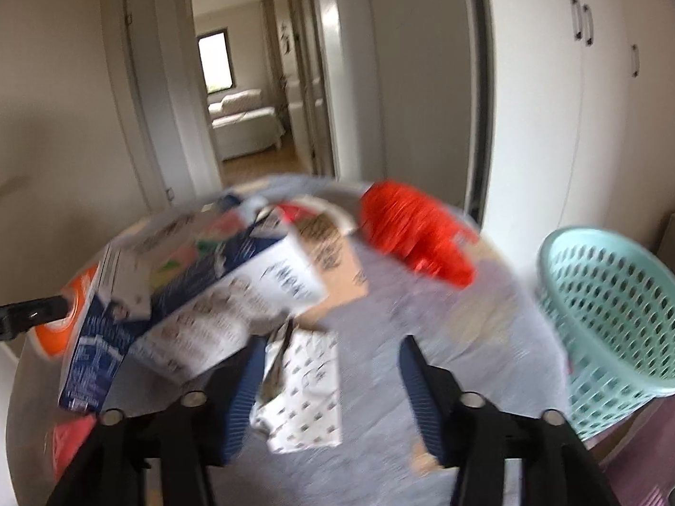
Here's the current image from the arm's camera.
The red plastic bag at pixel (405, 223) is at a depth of 9.0 inches.
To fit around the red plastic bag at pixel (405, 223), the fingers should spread 2.4 inches.
